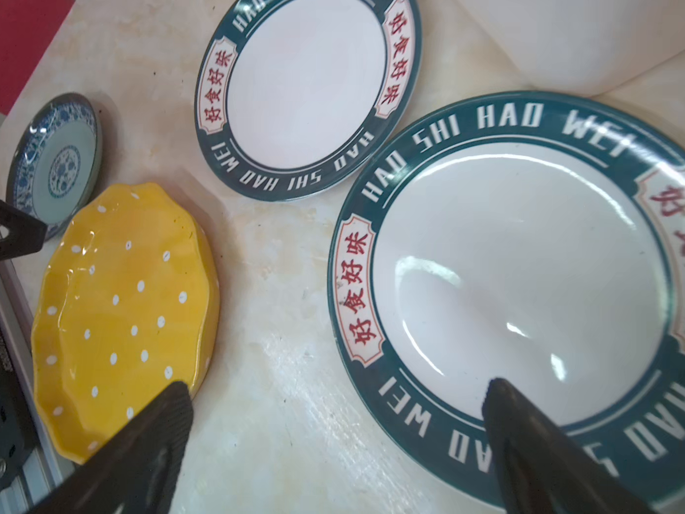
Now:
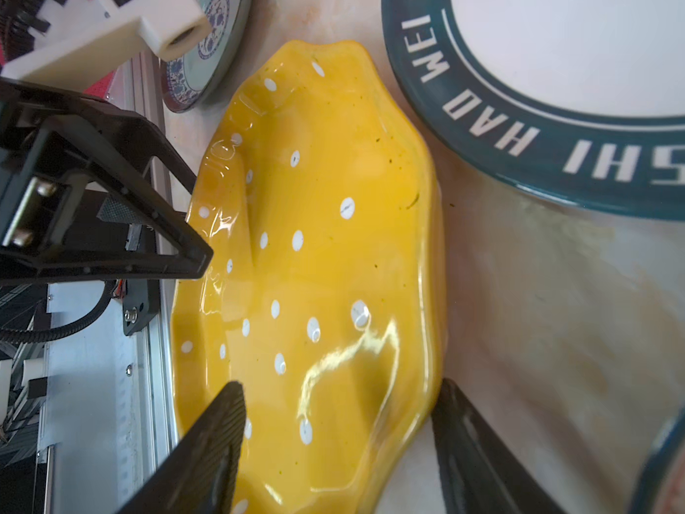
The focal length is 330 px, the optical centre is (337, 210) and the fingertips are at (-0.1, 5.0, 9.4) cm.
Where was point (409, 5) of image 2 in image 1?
[213, 139]
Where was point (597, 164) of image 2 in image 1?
[297, 184]
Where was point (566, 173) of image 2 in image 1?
[288, 190]
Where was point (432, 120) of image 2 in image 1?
[236, 187]
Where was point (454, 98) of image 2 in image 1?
[243, 175]
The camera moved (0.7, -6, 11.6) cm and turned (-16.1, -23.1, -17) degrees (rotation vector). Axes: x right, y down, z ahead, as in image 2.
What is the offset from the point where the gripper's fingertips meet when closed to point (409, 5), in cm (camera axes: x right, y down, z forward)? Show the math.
Same point in image 1: (213, 139)
Lens distortion: small, but non-square pixels can throw off triangulation
Depth by eye ≈ 13.2 cm
Right of the camera ≈ 2.9 cm
Down from the camera ≈ -7.6 cm
Offset = (right, down, depth) - fingertips = (2.9, -7.6, 13.2) - (-0.1, 5.0, 9.4) = (3.0, -12.6, 3.8) cm
Would closing now pinch that exact spot? no
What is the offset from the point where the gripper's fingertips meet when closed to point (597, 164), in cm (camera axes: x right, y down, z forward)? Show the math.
Same point in image 1: (297, 184)
Lens distortion: small
Without the rotation = (297, 184) rotated by (16.1, 23.1, 17) degrees = (459, 92)
Disparity in x = 459 - 597 = -138 px
Pixels from centre = 459 - 337 = 122 px
Depth = (focal length · move right - pixels from centre · move ahead) / disparity = (330 · 0.7 - 122 · 11.6) / (-138) = (231 - 1415.2) / (-138) = -1184.2 / (-138) = 8.6 cm
Right of the camera = (x - centre x) · depth / focal length = (597 - 337) · 8.6 / 330 = 6.8 cm
Down from the camera = (y - centre y) · depth / focal length = (164 - 210) · 8.6 / 330 = -1.2 cm
Offset = (right, down, depth) - fingertips = (6.8, -1.2, 8.6) - (-0.1, 5.0, 9.4) = (6.9, -6.2, -0.8) cm
Would closing now pinch that exact spot? no
